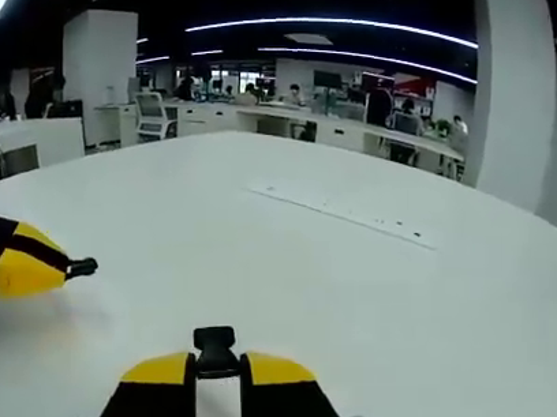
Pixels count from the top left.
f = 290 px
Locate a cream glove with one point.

I can't spot any cream glove.

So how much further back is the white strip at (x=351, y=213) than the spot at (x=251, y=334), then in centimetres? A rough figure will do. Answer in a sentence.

It's 26 centimeters farther away.

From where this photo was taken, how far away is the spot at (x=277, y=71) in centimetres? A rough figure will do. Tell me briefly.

Estimated at 541 centimeters.

